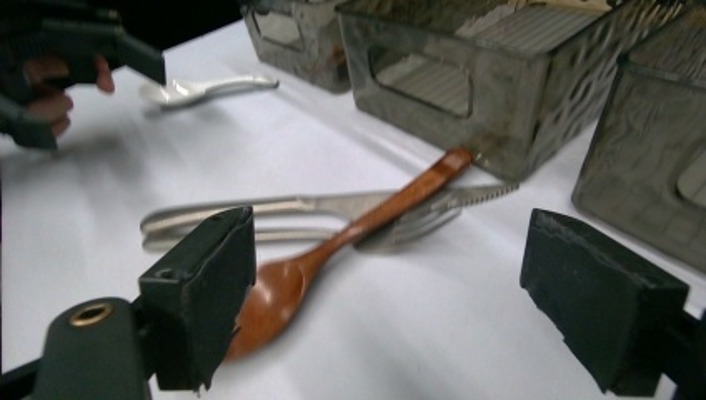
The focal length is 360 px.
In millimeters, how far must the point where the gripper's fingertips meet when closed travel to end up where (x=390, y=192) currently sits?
103

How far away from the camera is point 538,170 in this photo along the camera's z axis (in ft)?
0.685

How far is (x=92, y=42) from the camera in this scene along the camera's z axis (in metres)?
0.264

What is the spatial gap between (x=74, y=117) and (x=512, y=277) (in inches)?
17.85

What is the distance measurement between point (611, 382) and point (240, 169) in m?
0.243

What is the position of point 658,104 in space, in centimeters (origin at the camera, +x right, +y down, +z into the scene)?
(11.1, -3.5, 13.0)

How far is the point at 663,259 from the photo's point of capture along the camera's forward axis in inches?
6.15

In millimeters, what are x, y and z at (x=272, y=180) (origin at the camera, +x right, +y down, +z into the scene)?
(-55, -13, 248)

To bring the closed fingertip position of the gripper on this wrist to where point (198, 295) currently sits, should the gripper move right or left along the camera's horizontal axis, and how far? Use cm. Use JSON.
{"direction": "left", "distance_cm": 3.7}

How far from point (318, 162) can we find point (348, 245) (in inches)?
3.12

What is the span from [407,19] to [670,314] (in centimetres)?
28.0

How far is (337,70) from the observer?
0.989 ft

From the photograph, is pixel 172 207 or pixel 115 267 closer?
pixel 115 267

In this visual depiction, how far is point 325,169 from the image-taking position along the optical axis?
246mm

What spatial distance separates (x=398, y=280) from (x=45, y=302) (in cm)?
20.3

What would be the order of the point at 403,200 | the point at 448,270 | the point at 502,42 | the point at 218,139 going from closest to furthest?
1. the point at 448,270
2. the point at 403,200
3. the point at 218,139
4. the point at 502,42

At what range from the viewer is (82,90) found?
43.8 cm

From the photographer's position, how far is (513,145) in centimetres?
18.9

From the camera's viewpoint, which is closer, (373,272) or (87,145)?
(373,272)

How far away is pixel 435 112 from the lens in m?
0.218

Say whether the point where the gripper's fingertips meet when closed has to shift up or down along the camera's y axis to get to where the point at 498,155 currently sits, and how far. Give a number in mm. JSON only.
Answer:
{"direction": "up", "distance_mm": 31}

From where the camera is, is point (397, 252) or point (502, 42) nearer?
point (397, 252)

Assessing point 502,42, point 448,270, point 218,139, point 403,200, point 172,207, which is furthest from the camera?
point 502,42

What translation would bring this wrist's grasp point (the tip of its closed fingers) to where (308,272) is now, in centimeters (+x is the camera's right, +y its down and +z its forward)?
(-3.0, 2.8, 6.0)

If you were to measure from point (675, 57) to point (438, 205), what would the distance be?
0.127 metres

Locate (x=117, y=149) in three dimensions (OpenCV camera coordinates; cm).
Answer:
(-21.0, -4.5, 32.2)

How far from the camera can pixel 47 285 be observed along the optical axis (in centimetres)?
21.7
